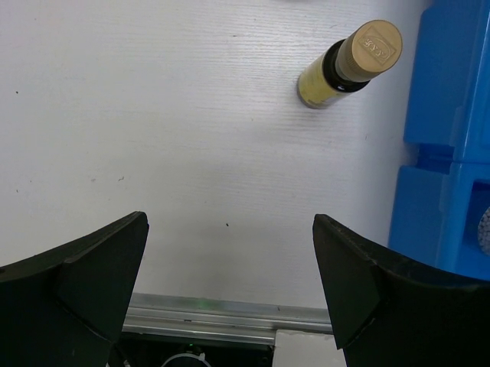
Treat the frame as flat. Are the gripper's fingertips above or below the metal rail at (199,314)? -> Above
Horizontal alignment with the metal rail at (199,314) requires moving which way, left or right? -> Left
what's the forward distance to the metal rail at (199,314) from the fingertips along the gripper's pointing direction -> 2.9 centimeters
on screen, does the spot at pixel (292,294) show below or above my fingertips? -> Below
